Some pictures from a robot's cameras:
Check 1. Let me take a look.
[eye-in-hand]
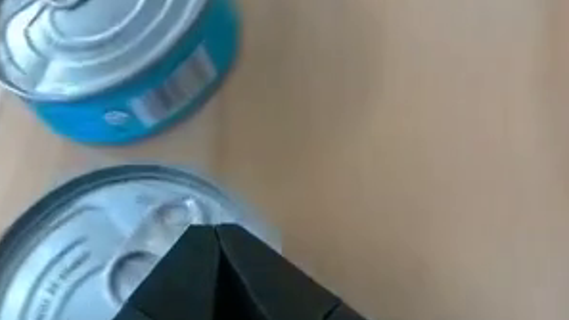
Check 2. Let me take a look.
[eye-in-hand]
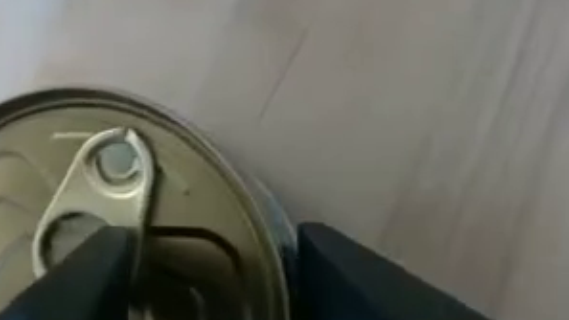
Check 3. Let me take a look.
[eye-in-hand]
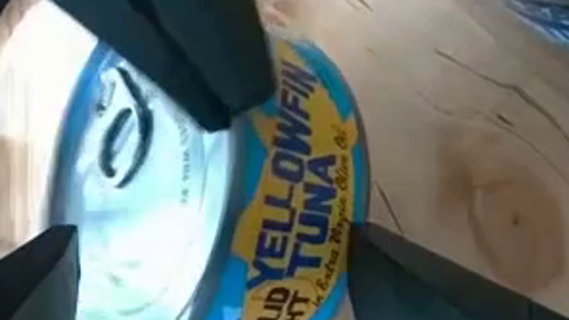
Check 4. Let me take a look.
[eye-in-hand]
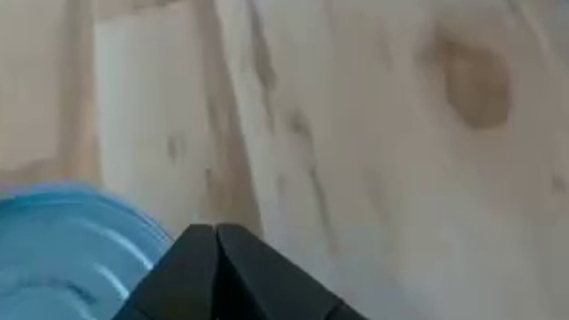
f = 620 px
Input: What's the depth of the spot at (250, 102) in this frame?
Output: 7.4 in.
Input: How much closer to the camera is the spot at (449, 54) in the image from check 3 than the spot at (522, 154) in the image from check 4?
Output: 1.3 in.
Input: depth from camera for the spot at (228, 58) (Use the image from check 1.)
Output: 7.8 in.
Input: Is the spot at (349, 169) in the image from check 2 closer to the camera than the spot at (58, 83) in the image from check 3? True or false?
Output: True.
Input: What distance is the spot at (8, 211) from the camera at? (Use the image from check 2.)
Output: 3.9 in.
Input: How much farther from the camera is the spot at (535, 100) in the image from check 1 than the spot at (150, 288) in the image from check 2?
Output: 3.3 in.
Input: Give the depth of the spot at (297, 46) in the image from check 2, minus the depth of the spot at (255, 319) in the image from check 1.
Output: 1.5 in.
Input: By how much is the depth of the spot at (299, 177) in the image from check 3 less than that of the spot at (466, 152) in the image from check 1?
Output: 3.0 in.
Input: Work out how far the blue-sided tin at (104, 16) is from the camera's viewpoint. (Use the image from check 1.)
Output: 7.1 in.
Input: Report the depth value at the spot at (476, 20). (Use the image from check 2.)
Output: 4.3 in.
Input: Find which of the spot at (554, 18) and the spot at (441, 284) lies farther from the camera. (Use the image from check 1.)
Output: The spot at (554, 18).
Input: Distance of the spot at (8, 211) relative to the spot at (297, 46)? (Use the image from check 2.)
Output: 2.3 in.
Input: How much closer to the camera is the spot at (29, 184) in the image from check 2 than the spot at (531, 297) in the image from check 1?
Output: 2.3 in.
